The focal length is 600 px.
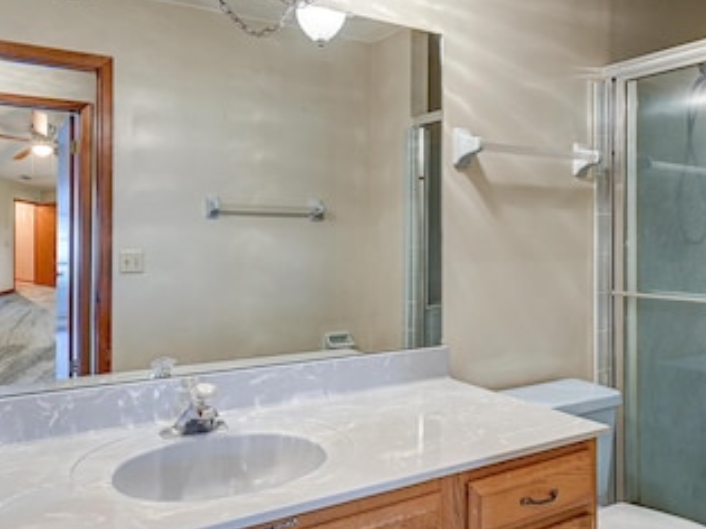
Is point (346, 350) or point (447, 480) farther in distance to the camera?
point (346, 350)

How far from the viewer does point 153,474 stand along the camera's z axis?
1.32m

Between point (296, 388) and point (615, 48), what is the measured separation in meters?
1.91

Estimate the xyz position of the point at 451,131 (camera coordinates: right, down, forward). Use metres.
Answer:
(0.32, -0.45, 2.01)

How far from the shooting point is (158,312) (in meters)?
1.55

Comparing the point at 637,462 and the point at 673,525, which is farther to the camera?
the point at 637,462

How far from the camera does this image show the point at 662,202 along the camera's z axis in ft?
7.92

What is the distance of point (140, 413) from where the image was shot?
4.73 feet

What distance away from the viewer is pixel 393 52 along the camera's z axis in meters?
1.89

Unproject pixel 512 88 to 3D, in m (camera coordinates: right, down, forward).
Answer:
(0.56, -0.63, 2.18)

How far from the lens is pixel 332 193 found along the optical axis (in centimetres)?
182

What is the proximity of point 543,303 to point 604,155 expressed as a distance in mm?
651

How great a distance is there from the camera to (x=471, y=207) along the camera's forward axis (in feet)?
6.84

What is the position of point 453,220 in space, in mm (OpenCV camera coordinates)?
(327, -150, 2044)

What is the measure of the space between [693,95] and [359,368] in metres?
1.63

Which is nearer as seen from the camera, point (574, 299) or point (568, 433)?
point (568, 433)

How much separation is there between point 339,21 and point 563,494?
4.61 ft

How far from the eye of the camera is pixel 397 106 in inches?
75.6

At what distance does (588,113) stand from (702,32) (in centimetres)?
96

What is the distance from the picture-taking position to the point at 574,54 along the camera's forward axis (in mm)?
2370

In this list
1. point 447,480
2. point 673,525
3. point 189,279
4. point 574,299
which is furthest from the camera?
point 574,299

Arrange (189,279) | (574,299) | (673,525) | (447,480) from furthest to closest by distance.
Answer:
(574,299)
(673,525)
(189,279)
(447,480)

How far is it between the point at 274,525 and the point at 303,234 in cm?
89
